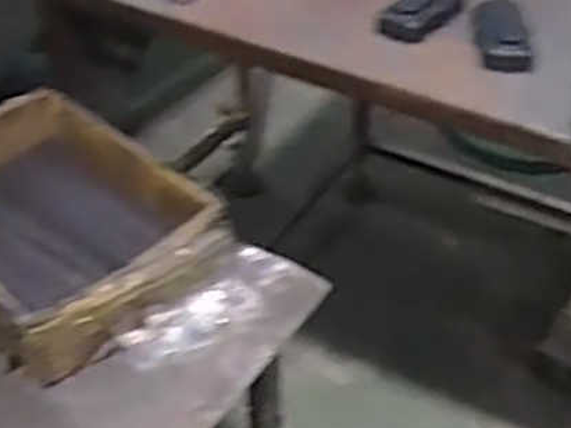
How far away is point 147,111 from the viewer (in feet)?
8.172

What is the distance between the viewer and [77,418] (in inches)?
26.42

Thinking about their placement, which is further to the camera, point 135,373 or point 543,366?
point 543,366

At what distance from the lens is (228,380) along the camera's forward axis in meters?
0.705

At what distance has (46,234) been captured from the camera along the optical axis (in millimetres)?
801

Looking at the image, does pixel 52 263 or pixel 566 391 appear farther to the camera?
pixel 566 391

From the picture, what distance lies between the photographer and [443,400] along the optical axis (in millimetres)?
1594

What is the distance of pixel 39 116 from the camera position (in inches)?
33.86

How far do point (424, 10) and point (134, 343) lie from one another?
423 mm

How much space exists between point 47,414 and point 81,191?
20.4cm

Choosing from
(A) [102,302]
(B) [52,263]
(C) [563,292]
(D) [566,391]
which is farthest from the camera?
(C) [563,292]

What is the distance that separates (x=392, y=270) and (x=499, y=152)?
0.324 meters

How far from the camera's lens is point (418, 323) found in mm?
1906

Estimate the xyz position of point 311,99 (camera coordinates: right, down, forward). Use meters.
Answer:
(0.061, -0.266, 2.175)

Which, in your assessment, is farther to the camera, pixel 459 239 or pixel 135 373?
pixel 459 239

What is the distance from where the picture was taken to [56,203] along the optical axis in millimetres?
807

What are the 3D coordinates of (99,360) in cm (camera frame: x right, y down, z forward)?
(-13.6, 10.7, 71.0)

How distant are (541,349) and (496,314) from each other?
0.306 meters

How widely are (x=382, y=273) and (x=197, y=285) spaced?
123.1cm

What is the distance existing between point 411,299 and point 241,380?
124.1 centimetres

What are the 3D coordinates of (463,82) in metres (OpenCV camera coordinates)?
(0.165, -0.122, 0.861)

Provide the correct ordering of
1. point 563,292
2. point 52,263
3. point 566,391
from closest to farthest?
1. point 52,263
2. point 566,391
3. point 563,292

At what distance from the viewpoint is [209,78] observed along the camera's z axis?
2.294 metres
